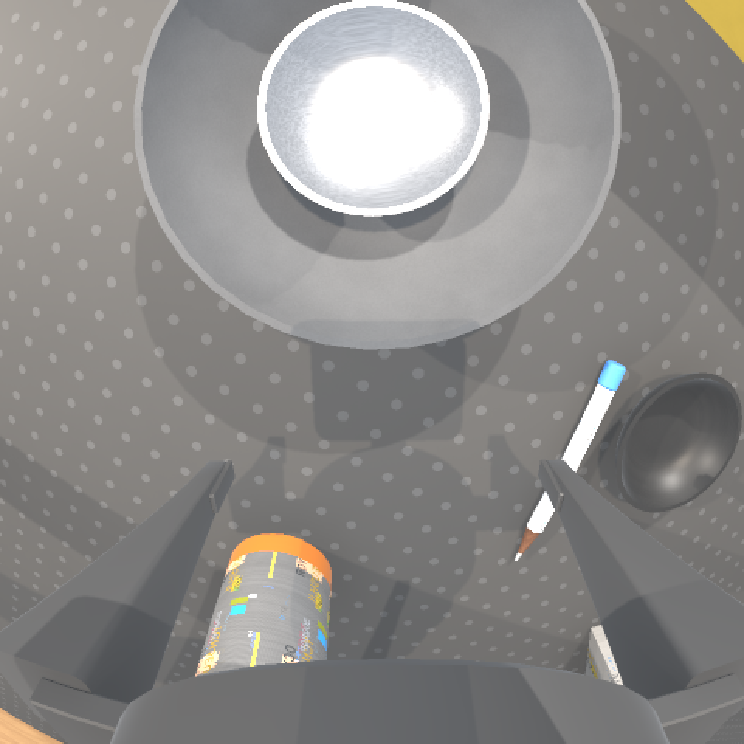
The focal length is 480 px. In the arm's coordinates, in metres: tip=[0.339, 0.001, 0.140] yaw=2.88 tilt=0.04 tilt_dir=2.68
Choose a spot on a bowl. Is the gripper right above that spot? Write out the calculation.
Bowl: at (380, 259)
Spot straight below the gripper: (379, 369)
Offset right in the picture ≈ 0.001 m
Offset up in the picture ≈ 0.052 m
Picture right, in the arm's axes = (cos(yaw), sin(yaw)) = (cos(2.88), sin(2.88)) = (-0.966, 0.259)
Picture up, in the arm's axes = (-sin(yaw), cos(yaw)) = (-0.259, -0.966)
Move = offset right × picture right + offset up × picture up = 0.001 × (-0.966, 0.259) + 0.052 × (-0.259, -0.966) = (-0.014, -0.050) m
New position = tip + move = (0.339, 0.001) + (-0.014, -0.050) = (0.325, -0.049) m
Distance to move = √((-0.014)² + (-0.050)²) = 0.052 m
Lined up (within 0.02 m)? 0.052 ≥ 0.02, so no
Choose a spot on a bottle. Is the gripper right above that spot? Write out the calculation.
Bottle: at (270, 606)
Spot straight below the gripper: (379, 369)
Offset right in the picture ≈ -0.053 m
Offset up in the picture ≈ -0.098 m
Picture right, in the arm's axes = (cos(yaw), sin(yaw)) = (cos(2.88), sin(2.88)) = (-0.966, 0.259)
Picture up, in the arm's axes = (-sin(yaw), cos(yaw)) = (-0.259, -0.966)
Move = offset right × picture right + offset up × picture up = -0.053 × (-0.966, 0.259) + (-0.098) × (-0.259, -0.966) = (0.077, 0.081) m
New position = tip + move = (0.339, 0.001) + (0.077, 0.081) = (0.416, 0.082) m
Distance to move = √(0.077² + 0.081²) = 0.112 m
Lined up (within 0.02 m)? 0.112 ≥ 0.02, so no
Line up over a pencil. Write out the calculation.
Pencil: at (577, 445)
Spot straight below the gripper: (379, 369)
Offset right in the picture ≈ 0.101 m
Offset up in the picture ≈ -0.040 m
Picture right, in the arm's axes = (cos(yaw), sin(yaw)) = (cos(2.88), sin(2.88)) = (-0.966, 0.259)
Picture up, in the arm's axes = (-sin(yaw), cos(yaw)) = (-0.259, -0.966)
Move = offset right × picture right + offset up × picture up = 0.101 × (-0.966, 0.259) + (-0.040) × (-0.259, -0.966) = (-0.087, 0.065) m
New position = tip + move = (0.339, 0.001) + (-0.087, 0.065) = (0.252, 0.066) m
Distance to move = √((-0.087)² + 0.065²) = 0.109 m
Lined up before the move (within 0.02 m)? 0.109 ≥ 0.02, so no
